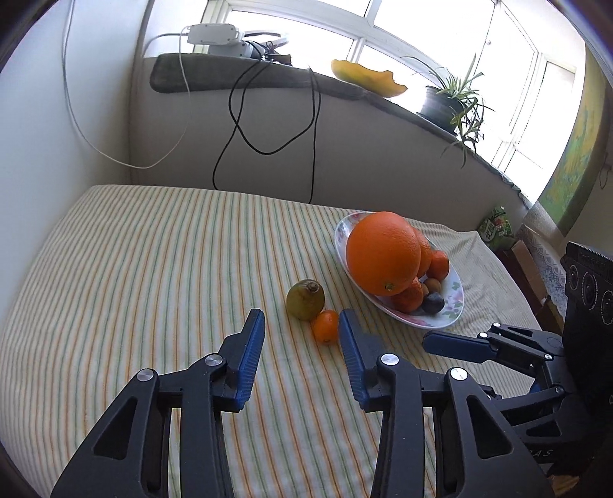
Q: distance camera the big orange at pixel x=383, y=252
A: about 16.6 centimeters
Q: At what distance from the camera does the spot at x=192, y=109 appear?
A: about 34.9 centimeters
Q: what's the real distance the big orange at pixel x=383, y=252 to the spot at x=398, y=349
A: about 10.3 centimeters
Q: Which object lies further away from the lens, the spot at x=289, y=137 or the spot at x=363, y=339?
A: the spot at x=289, y=137
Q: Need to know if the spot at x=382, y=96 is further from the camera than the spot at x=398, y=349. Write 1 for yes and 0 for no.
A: 1
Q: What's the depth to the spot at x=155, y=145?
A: about 37.5 centimeters
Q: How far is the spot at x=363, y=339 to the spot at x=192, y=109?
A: about 46.6 centimeters
